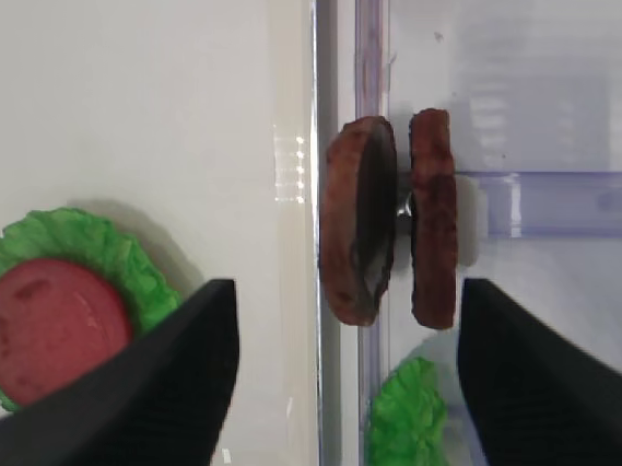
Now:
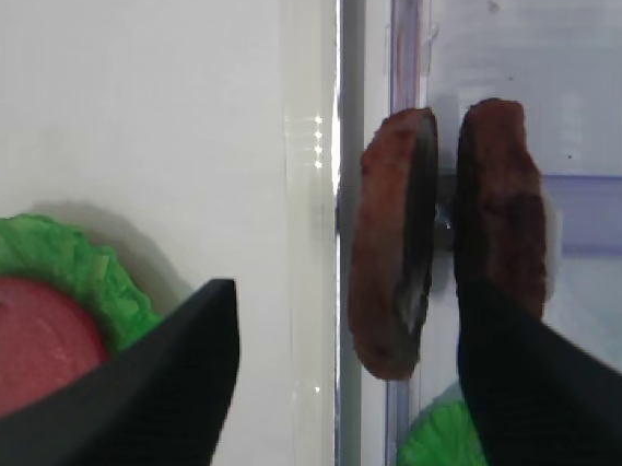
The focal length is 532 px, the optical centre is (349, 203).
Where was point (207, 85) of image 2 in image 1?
[210, 102]
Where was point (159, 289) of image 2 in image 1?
[171, 271]
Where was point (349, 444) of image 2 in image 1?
[331, 399]
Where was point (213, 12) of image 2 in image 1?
[215, 44]
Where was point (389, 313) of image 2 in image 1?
[347, 264]
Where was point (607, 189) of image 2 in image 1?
[534, 181]
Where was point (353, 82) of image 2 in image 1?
[328, 98]
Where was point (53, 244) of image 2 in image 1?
[85, 232]
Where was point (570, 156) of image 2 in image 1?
[504, 155]
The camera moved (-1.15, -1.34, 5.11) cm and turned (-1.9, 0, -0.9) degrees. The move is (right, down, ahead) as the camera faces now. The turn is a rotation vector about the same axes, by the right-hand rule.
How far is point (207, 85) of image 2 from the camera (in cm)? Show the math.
In image 1: (210, 102)
Lens distortion: small
Corrected for the turn = (210, 102) rotated by (1.9, 0, 0.9) degrees = (211, 81)
Disparity in x = 211 - 207 = 4 px, too small to triangulate
Estimated depth ≈ 22.9 cm
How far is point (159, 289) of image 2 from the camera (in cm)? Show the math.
In image 1: (171, 271)
Lens distortion: small
Corrected for the turn = (171, 271) rotated by (1.9, 0, 0.9) degrees = (171, 250)
Disparity in y = 250 - 289 = -39 px
Pixels from centre = 250 - 203 = 47 px
Depth = (focal length × move down - pixels from centre × move ahead) / disparity = (532 × (-1.34) - 47 × 5.11) / (-39) = (-712.88 - 240.17) / (-39) = -953.05 / (-39) = 24.4 cm
